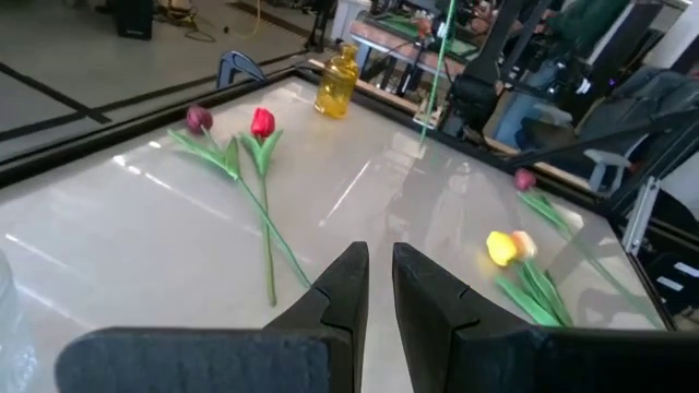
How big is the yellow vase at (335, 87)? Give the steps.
True size ~ 13.5 cm
Edge pixels: (327, 115), (350, 43)
Apparent size = sqrt((350 - 327)**2 + (115 - 43)**2) = 76 px
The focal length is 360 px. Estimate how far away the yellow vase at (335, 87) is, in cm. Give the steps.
Distance from the camera = focal length * true size / apparent size = 360 * 13.5 / 76 = 63.9 cm
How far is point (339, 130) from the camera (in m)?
0.631
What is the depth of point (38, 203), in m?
0.313
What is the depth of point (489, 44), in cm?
68.4
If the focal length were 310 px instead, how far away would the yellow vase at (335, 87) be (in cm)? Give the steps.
Distance from the camera = focal length * true size / apparent size = 310 * 13.5 / 76 = 55.1 cm
